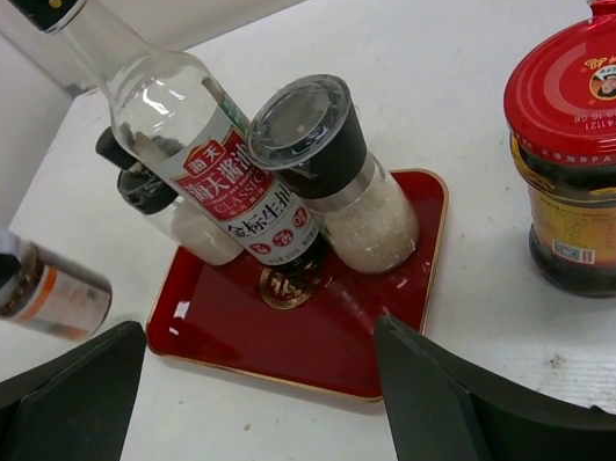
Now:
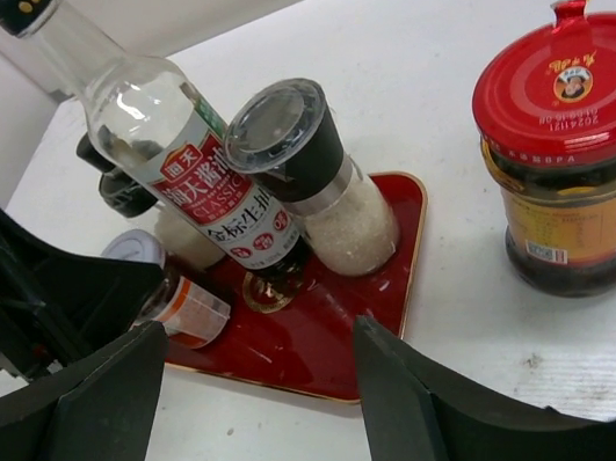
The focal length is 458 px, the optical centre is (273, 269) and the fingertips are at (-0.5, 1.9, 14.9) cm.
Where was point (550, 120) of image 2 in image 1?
[585, 119]
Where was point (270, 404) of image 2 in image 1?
[288, 401]
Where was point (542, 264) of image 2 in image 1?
[568, 264]
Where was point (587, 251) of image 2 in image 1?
out of view
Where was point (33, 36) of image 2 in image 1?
[60, 31]
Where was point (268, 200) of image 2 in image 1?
[289, 197]
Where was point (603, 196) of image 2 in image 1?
out of view
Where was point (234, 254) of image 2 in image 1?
[254, 250]
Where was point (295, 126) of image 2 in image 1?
[319, 123]
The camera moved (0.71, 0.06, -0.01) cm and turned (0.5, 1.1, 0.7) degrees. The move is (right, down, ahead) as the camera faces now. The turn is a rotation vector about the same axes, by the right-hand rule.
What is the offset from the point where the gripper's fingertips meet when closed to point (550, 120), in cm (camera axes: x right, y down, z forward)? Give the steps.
Same point in image 1: (585, 119)
Lens distortion: small
Without the rotation = (585, 119) rotated by (-0.5, -1.1, -0.7) degrees = (570, 122)
Shift in x = 570 − 550 = 20 px
Pixels from centre = 570 − 273 = 297 px
Depth = (focal length × move right − pixels from centre × move ahead) ÷ shift = (458 × 0.71 − 297 × (-0.01)) ÷ 20 = (325.18 − (-2.97)) ÷ 20 = 328.15 ÷ 20 = 16.4 cm
Right of the camera ≈ 10.1 cm
Down from the camera ≈ -5.4 cm
Offset = (right, down, depth) − fingertips = (10.1, -5.4, 16.4) − (-0.5, 1.9, 14.9) = (10.6, -7.3, 1.5) cm
Would closing now pinch that exact spot? no
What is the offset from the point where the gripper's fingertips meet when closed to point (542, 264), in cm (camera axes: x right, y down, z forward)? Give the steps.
Same point in image 1: (568, 264)
Lens distortion: small, but the point shifts too little to triangulate reliably
Estimated depth ≈ 23.2 cm
Right of the camera ≈ 13.8 cm
Down from the camera ≈ -0.2 cm
Offset = (right, down, depth) − fingertips = (13.8, -0.2, 23.2) − (-0.5, 1.9, 14.9) = (14.3, -2.1, 8.3) cm
Would closing now pinch that exact spot? no
